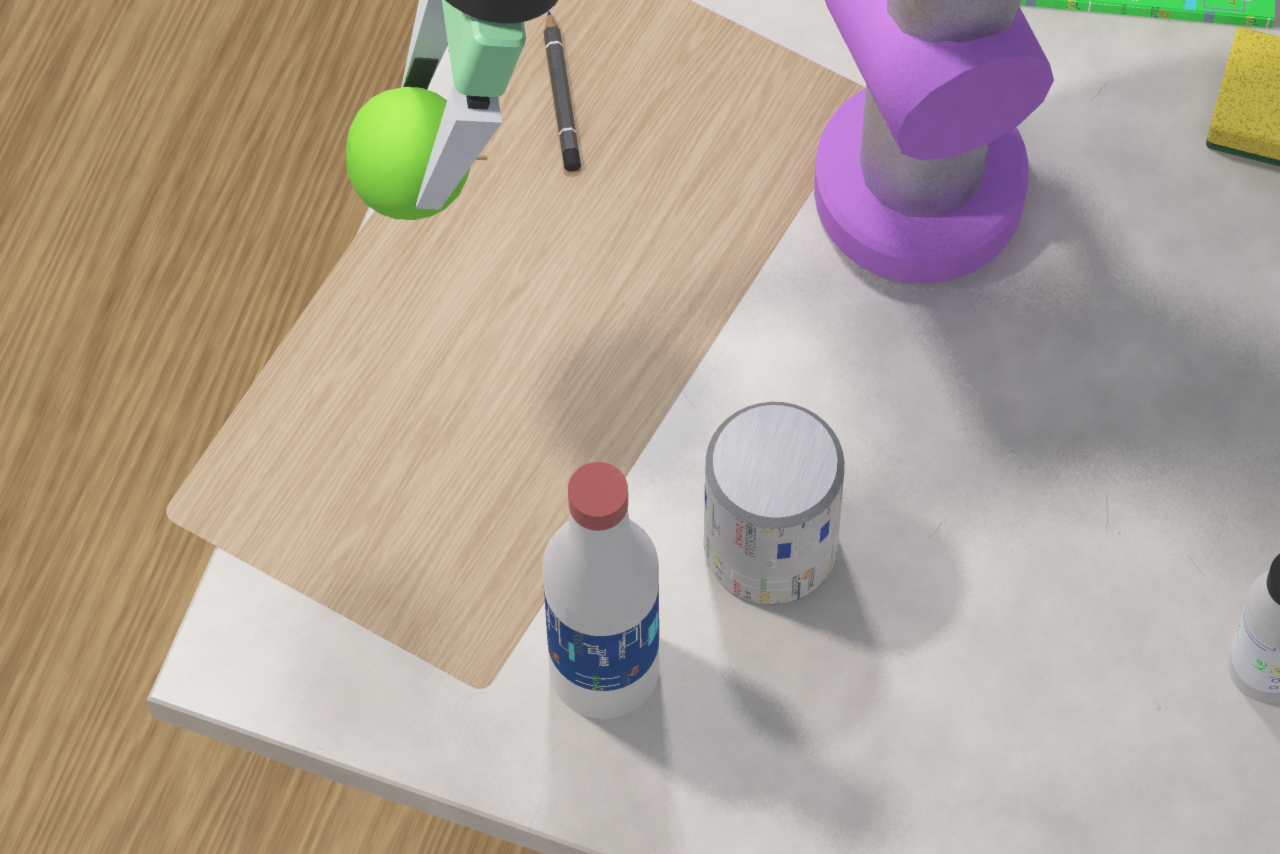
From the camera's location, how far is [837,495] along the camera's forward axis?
87.70 inches

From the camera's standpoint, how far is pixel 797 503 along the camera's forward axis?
2.218m

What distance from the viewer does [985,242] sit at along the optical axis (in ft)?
7.789

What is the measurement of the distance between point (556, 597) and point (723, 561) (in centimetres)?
15.0

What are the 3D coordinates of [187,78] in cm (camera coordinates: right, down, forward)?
(-37.3, -28.8, 347.6)

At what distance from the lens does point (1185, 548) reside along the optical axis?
232.6 centimetres

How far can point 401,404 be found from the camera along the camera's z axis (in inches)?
93.20

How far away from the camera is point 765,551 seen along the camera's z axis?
2.245 meters

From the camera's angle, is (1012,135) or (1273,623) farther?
(1012,135)

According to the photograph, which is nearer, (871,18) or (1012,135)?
(871,18)

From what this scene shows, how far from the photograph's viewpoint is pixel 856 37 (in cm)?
225.2

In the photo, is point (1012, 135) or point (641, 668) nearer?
point (641, 668)

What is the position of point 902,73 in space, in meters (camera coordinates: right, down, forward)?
(0.139, -0.187, 2.222)

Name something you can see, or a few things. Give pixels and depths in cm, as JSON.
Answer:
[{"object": "bottle", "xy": [601, 599], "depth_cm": 215.0}, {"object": "pencil", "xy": [561, 95], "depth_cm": 244.3}]

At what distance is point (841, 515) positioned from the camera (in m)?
2.336

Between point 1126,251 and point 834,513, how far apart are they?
0.280 m

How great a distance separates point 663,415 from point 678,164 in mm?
162

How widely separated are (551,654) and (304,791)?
98.8 cm
